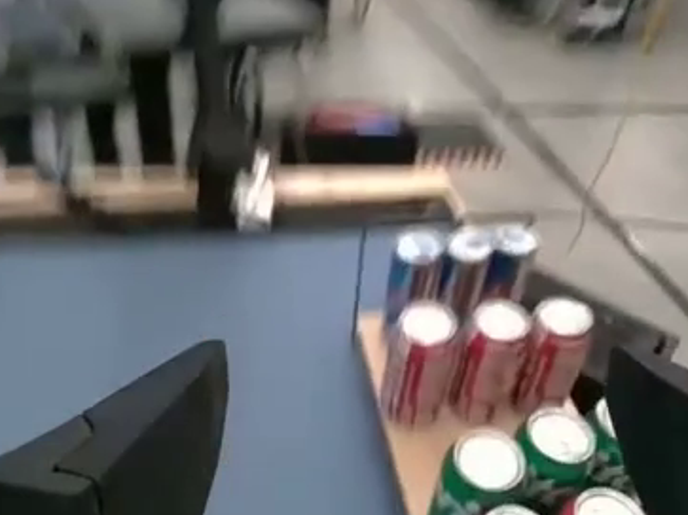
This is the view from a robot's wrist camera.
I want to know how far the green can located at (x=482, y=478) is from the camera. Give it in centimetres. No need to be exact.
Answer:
45 cm
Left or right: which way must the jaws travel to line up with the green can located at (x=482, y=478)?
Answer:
right
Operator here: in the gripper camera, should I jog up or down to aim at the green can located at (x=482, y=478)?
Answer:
down
